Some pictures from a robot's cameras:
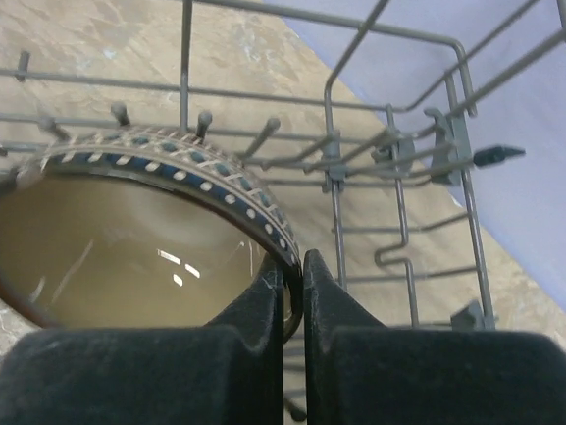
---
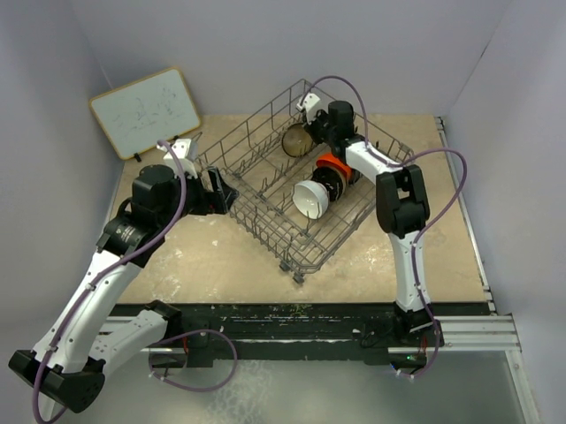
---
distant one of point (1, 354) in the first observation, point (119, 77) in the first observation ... point (119, 77) in the first observation
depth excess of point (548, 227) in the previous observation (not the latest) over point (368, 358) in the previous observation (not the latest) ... 23.4 centimeters
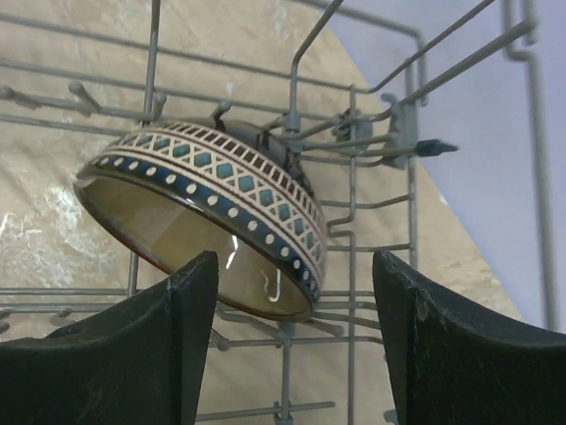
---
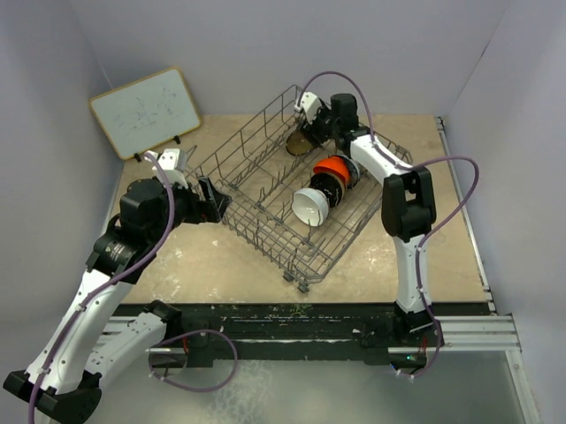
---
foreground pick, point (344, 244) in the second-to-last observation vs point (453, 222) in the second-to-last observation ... point (344, 244) in the second-to-last observation
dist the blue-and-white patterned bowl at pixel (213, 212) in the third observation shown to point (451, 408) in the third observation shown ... 8.7 centimeters
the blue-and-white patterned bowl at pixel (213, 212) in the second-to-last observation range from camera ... 12.8 centimeters
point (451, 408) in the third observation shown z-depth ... 7.2 centimeters
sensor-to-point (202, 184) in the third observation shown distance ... 13.1 centimeters
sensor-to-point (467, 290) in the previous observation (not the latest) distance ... 32.8 centimeters
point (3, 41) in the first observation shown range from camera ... 24.5 centimeters
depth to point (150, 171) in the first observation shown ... 9.7 centimeters
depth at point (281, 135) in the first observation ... 27.5 centimeters
